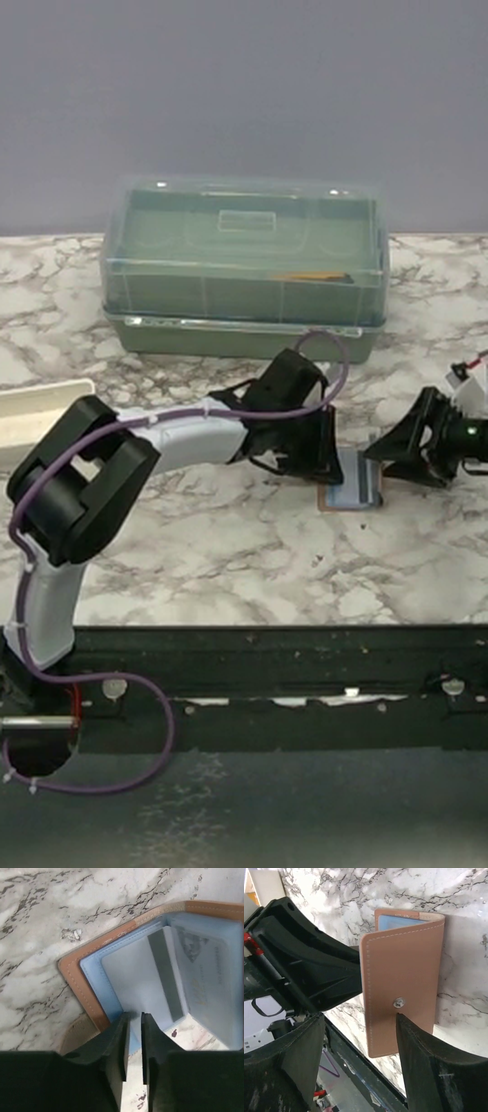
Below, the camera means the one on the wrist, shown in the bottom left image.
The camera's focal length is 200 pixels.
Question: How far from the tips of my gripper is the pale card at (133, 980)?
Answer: around 2.8 centimeters

